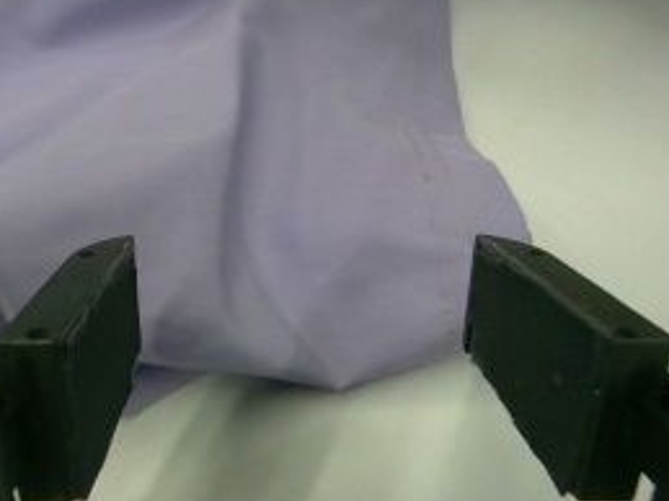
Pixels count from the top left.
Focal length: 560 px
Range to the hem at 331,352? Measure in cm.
Roughly 14.3 centimeters.

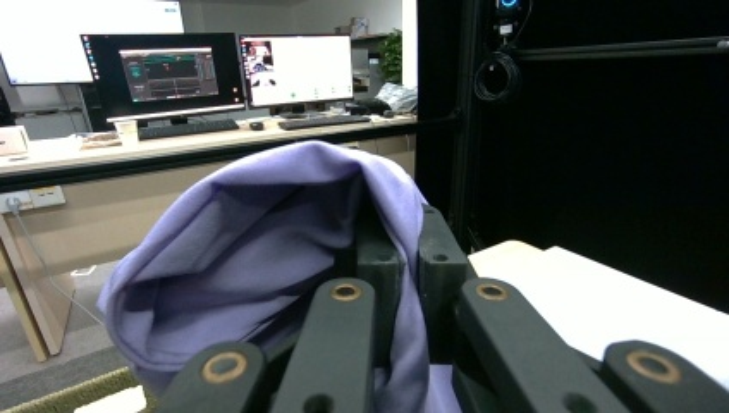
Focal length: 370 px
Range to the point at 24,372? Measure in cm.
Roughly 134.5 centimeters.

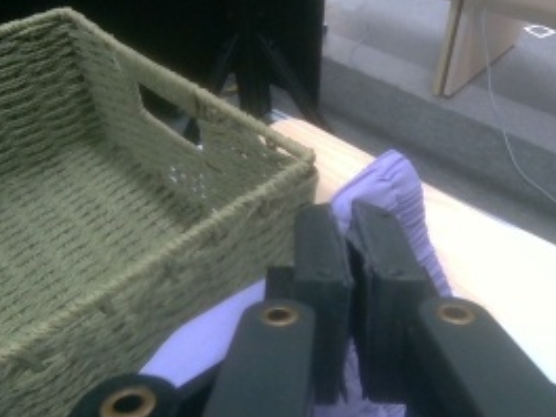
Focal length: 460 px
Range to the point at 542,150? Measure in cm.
Roughly 139.7 centimeters.

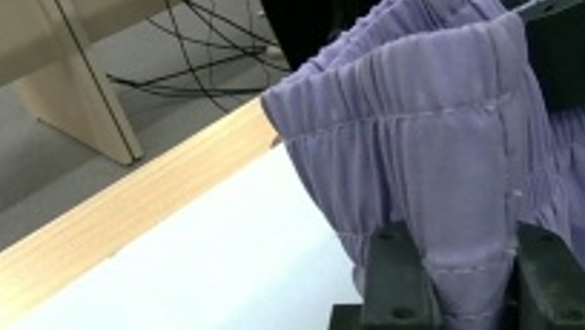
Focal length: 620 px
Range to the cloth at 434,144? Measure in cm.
Roughly 8.4 centimeters.

